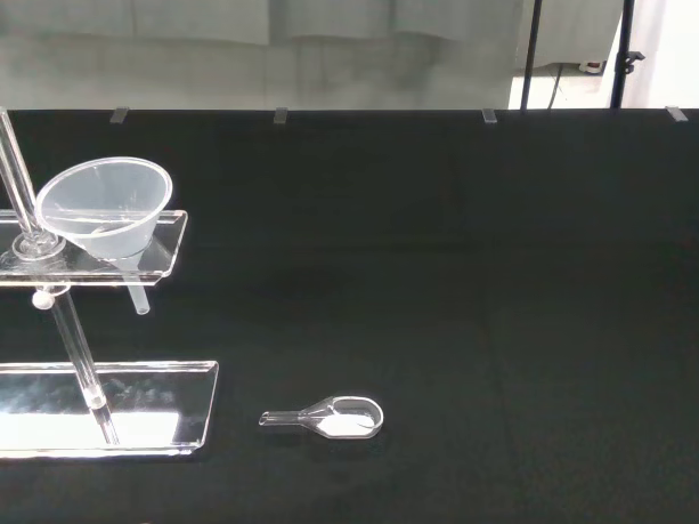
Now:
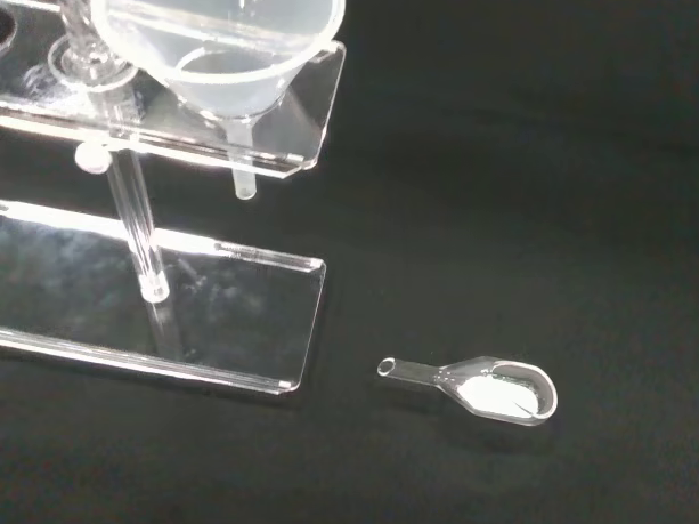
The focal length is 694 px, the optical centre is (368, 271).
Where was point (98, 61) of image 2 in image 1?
[41, 243]
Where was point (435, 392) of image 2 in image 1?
[301, 430]
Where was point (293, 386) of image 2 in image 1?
[199, 444]
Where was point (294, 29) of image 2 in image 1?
[150, 205]
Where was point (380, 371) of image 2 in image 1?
[260, 422]
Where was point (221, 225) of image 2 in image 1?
[142, 352]
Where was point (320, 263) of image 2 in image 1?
[214, 363]
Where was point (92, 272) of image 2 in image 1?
[50, 397]
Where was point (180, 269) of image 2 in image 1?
[113, 385]
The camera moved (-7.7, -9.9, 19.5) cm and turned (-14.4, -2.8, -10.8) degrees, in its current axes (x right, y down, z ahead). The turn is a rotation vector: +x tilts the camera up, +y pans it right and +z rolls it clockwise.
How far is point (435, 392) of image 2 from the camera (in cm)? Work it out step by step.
Same point in image 1: (301, 430)
Lens distortion: small
Without the rotation = (301, 430) rotated by (14.4, 2.8, 10.8) degrees = (325, 242)
Disparity in y = 242 - 392 = -150 px
Pixels from centre = 242 - 271 = -29 px
Depth = (focal length * move down - pixels from centre * move ahead) / disparity = (694 * (-9.9) - (-29) * 19.5) / (-150) = (-6870.6 - (-565.5)) / (-150) = -6305.1 / (-150) = 42.0 cm
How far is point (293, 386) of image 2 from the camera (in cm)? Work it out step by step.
Same point in image 1: (199, 444)
Lens distortion: small
Without the rotation = (199, 444) rotated by (14.4, 2.8, 10.8) degrees = (226, 236)
Disparity in y = 236 - 386 = -150 px
Pixels from centre = 236 - 271 = -35 px
Depth = (focal length * move down - pixels from centre * move ahead) / disparity = (694 * (-9.9) - (-35) * 19.5) / (-150) = (-6870.6 - (-682.5)) / (-150) = -6188.1 / (-150) = 41.3 cm
